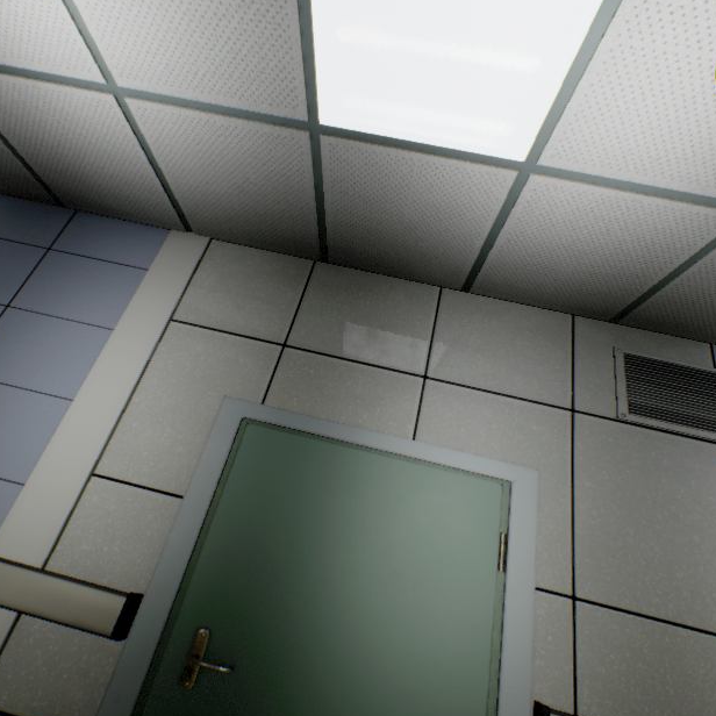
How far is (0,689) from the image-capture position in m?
1.66

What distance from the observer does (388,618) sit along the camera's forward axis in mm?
1797

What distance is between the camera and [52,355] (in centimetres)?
232

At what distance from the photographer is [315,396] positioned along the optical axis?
226cm

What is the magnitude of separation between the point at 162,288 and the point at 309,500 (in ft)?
5.57

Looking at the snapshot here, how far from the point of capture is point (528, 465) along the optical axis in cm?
213

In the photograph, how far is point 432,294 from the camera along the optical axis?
8.50 feet

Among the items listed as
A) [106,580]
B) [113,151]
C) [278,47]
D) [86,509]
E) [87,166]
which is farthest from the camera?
[87,166]

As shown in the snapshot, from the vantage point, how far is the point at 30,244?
8.71ft

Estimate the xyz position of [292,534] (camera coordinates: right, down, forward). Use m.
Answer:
(-0.34, 0.92, 1.94)

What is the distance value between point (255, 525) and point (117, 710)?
35.2 inches

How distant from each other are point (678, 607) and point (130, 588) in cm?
273

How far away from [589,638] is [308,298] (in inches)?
95.2

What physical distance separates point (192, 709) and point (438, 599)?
120 centimetres

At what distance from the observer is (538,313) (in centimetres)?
255

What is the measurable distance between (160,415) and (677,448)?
10.0 feet

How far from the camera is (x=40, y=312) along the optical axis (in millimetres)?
2436

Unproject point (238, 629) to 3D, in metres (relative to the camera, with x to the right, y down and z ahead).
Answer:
(-0.56, 1.29, 1.76)

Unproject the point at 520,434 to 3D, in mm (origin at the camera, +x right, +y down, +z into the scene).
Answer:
(963, 451, 2202)

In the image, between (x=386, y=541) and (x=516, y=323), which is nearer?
(x=386, y=541)

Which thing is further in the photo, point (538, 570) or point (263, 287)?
point (263, 287)

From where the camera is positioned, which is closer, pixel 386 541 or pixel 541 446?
pixel 386 541

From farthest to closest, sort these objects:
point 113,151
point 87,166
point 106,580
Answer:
point 87,166
point 113,151
point 106,580
